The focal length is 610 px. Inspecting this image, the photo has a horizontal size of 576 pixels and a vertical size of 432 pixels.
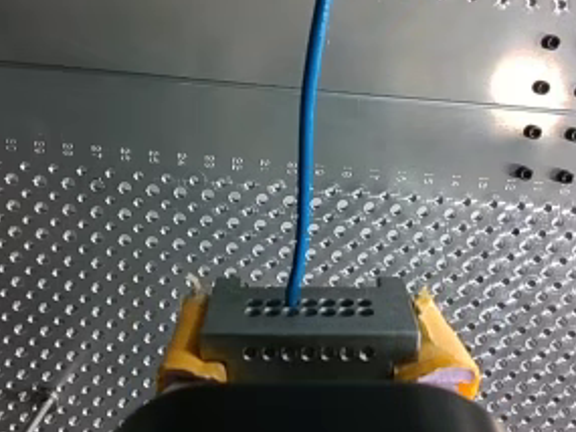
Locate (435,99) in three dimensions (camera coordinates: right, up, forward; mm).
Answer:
(103, 81, 426)

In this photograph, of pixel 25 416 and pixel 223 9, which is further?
pixel 25 416

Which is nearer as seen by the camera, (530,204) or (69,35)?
(69,35)

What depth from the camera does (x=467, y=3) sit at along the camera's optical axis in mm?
407

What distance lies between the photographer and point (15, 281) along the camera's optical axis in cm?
46.9

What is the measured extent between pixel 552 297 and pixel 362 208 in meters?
0.166

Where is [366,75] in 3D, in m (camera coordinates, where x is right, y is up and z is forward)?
(0.054, 0.097, 0.421)

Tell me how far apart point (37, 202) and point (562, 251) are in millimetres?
392

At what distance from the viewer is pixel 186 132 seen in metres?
0.433

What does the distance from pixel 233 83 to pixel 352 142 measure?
0.093 meters

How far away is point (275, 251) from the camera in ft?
1.503

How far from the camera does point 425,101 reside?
0.427m

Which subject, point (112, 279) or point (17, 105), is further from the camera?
point (112, 279)

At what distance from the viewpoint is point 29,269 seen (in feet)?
1.530

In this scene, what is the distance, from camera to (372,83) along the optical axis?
422 mm

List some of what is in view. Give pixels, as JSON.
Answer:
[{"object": "cable", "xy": [306, 132]}, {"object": "grey connector", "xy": [308, 346]}]

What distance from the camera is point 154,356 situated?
19.02 inches

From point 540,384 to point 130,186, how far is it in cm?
35.9
